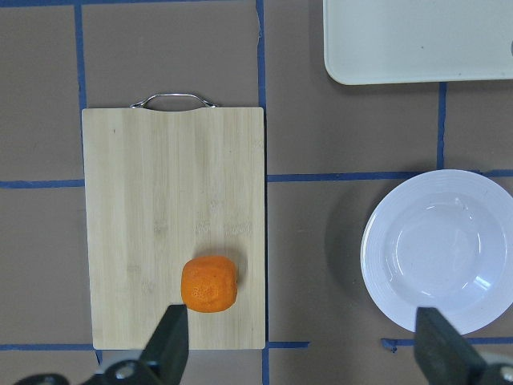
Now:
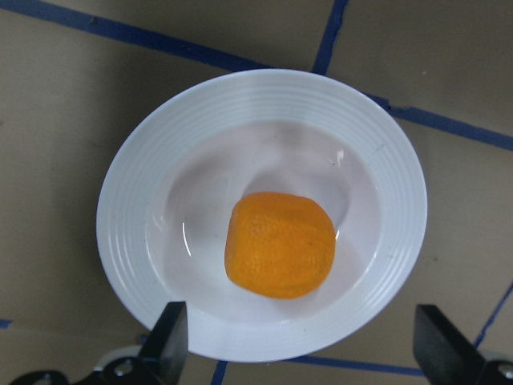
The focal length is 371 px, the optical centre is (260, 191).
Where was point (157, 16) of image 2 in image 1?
[369, 166]
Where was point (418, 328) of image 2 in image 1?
on the gripper
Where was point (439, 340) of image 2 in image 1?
on the gripper
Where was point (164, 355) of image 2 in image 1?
on the gripper
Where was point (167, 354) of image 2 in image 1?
on the gripper
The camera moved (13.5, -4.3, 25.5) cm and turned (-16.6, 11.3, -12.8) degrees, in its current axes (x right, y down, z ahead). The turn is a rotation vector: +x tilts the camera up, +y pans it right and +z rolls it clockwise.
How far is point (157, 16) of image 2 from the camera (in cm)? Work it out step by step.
Match in image 1: (369, 166)
Lens distortion: small
Corrected for the turn = (369, 166) rotated by (16.6, -11.3, 12.8) degrees = (312, 74)
Disparity in x = 312 - 157 = 155 px
Pixels from centre = 312 - 260 = 52 px
Depth = (focal length * move right - pixels from centre * move ahead) / disparity = (371 * 13.5 - 52 * 25.5) / 155 = (5008.5 - 1326) / 155 = 3682.5 / 155 = 23.8 cm
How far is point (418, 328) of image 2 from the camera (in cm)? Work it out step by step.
Match in image 1: it moves with the camera, so can't triangulate
Depth ~ 14.4 cm
